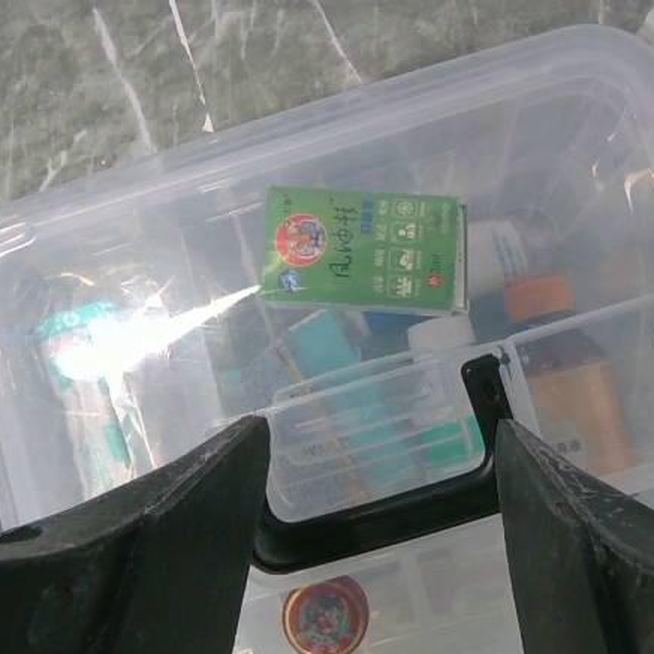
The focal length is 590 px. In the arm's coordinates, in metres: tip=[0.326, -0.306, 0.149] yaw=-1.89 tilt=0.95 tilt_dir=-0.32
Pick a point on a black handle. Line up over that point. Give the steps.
Black handle: at (379, 527)
Spot straight below the gripper: (412, 435)
Gap right in the image ≈ -0.009 m
Gap up in the image ≈ -0.024 m
Image right, in the arm's axes = (cos(yaw), sin(yaw)) = (cos(-1.89), sin(-1.89)) = (-0.314, -0.949)
Image up, in the arm's axes = (-sin(yaw), cos(yaw)) = (0.949, -0.314)
Move = gap right · image right + gap up · image up = -0.009 · (-0.314, -0.949) + (-0.024) · (0.949, -0.314) = (-0.020, 0.016) m
New position = tip + move = (0.326, -0.306) + (-0.020, 0.016) = (0.306, -0.290) m
Length of the move = √((-0.020)² + 0.016²) = 0.026 m
Already lined up (within 0.02 m)? 0.026 ≥ 0.02, so no
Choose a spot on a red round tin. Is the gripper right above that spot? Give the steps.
Red round tin: at (325, 618)
Spot straight below the gripper: (412, 435)
Gap right in the image ≈ -0.025 m
Gap up in the image ≈ -0.052 m
Image right, in the arm's axes = (cos(yaw), sin(yaw)) = (cos(-1.89), sin(-1.89)) = (-0.314, -0.949)
Image up, in the arm's axes = (-sin(yaw), cos(yaw)) = (0.949, -0.314)
Move = gap right · image right + gap up · image up = -0.025 · (-0.314, -0.949) + (-0.052) · (0.949, -0.314) = (-0.041, 0.040) m
New position = tip + move = (0.326, -0.306) + (-0.041, 0.040) = (0.285, -0.266) m
Length of the move = √((-0.041)² + 0.040²) = 0.057 m
Lined up (within 0.02 m)? 0.057 ≥ 0.02, so no
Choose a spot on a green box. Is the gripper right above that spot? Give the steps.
Green box: at (364, 271)
Spot straight below the gripper: (412, 435)
Gap right in the image ≈ -0.013 m
Gap up in the image ≈ 0.045 m
Image right, in the arm's axes = (cos(yaw), sin(yaw)) = (cos(-1.89), sin(-1.89)) = (-0.314, -0.949)
Image up, in the arm's axes = (-sin(yaw), cos(yaw)) = (0.949, -0.314)
Move = gap right · image right + gap up · image up = -0.013 · (-0.314, -0.949) + 0.045 · (0.949, -0.314) = (0.047, -0.002) m
New position = tip + move = (0.326, -0.306) + (0.047, -0.002) = (0.373, -0.308) m
Length of the move = √(0.047² + (-0.002)²) = 0.047 m
Lined up (within 0.02 m)? 0.047 ≥ 0.02, so no
